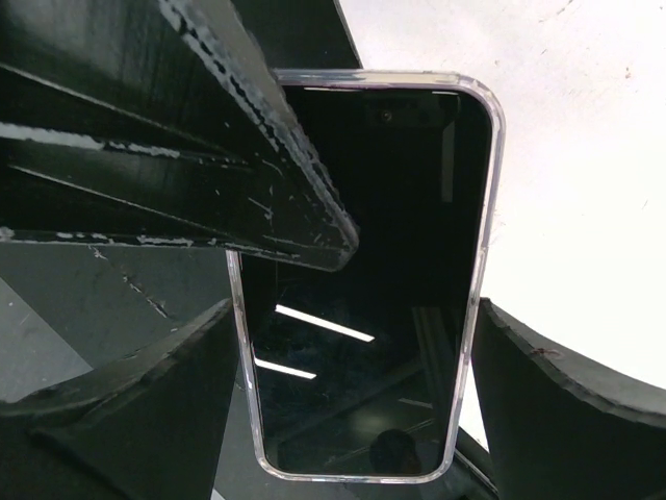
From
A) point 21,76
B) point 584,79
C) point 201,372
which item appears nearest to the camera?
point 21,76

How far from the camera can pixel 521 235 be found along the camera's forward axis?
26.0 centimetres

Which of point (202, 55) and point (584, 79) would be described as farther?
point (584, 79)

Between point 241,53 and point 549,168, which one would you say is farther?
point 549,168

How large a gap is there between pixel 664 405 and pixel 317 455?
12.8cm

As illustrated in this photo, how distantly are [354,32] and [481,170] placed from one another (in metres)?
0.187

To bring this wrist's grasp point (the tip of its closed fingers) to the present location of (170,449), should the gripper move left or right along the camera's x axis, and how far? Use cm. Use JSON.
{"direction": "left", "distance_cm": 4.1}

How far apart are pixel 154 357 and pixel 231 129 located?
0.050m

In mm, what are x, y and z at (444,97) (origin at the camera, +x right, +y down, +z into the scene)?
(30, -41, 119)

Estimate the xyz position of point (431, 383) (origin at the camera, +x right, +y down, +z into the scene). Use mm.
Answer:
(34, 46, 152)

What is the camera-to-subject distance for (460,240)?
13.2 cm

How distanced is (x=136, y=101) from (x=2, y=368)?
34.2 cm

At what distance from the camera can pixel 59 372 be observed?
32.4cm

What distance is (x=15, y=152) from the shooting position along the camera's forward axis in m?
0.081

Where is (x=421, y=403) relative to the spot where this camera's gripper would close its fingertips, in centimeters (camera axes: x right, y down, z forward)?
(2.3, 3.5, 0.6)

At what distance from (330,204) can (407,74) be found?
44 mm

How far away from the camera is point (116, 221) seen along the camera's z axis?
0.297 ft

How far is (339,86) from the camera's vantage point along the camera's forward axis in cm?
12.0

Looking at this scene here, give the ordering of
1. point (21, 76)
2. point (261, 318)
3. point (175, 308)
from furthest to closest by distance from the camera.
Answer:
point (175, 308) → point (261, 318) → point (21, 76)

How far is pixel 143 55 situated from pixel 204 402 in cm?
7.7

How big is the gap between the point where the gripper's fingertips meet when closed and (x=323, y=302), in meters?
0.014

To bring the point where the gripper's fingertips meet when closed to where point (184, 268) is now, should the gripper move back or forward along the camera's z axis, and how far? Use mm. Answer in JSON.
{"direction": "forward", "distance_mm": 153}

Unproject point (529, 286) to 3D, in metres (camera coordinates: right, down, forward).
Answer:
(0.117, 0.022, 0.260)

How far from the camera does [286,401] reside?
0.512ft

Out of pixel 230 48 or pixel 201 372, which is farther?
pixel 201 372

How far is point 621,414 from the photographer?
0.195 feet

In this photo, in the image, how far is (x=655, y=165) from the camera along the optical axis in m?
0.242
